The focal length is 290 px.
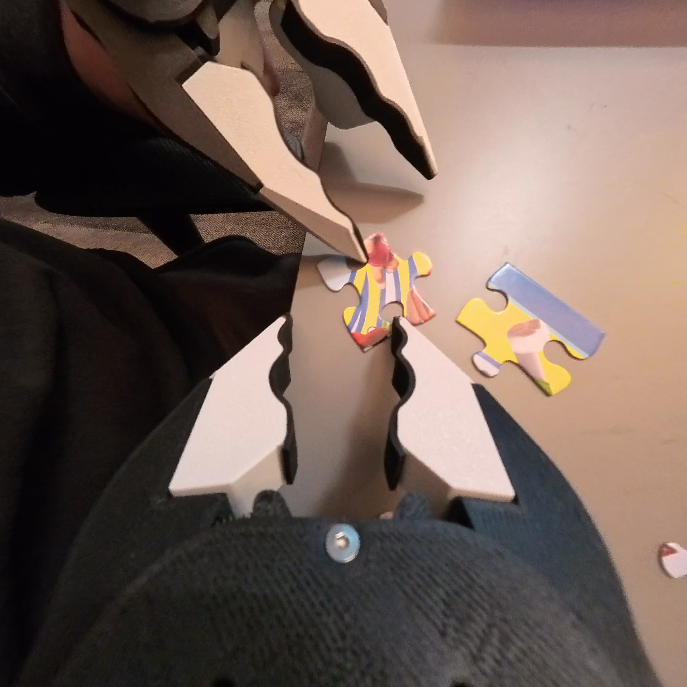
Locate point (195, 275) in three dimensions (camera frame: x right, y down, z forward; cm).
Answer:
(-14.4, -6.6, 28.1)

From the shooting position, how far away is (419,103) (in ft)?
0.604

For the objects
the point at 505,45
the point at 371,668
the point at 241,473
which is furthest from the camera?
the point at 505,45

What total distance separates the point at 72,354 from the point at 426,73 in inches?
10.87

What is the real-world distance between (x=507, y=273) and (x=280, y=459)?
15.1 cm

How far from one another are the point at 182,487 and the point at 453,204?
18.3cm

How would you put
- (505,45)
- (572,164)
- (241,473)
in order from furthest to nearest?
(505,45) → (572,164) → (241,473)

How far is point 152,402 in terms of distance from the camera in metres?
0.183

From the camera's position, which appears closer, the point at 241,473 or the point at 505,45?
the point at 241,473

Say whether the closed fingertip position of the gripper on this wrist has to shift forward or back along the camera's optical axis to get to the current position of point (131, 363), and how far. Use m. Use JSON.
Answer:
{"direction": "forward", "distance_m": 0.031}

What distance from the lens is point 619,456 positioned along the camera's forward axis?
0.134 meters

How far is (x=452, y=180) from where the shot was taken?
0.171 m

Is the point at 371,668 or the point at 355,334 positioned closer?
the point at 371,668

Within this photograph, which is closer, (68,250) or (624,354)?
(624,354)

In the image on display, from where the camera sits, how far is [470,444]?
7.2 cm

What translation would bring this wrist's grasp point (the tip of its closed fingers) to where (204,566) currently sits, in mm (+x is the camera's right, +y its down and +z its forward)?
(-23, 51, -106)

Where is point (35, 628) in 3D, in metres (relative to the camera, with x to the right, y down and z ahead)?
(-0.133, 0.124, 0.125)

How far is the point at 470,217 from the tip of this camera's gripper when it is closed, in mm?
94

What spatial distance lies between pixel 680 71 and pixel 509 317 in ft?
0.619

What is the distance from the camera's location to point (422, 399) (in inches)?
3.34

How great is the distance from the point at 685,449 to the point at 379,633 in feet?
0.582

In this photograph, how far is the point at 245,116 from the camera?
112 mm

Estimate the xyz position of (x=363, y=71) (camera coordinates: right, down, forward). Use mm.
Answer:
(9, -119, 126)

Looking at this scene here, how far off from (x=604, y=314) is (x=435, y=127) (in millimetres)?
145

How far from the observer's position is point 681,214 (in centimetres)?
15.5

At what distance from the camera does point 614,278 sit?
0.151 metres

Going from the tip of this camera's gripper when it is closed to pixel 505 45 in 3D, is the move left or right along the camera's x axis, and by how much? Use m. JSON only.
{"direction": "right", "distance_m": 0.105}
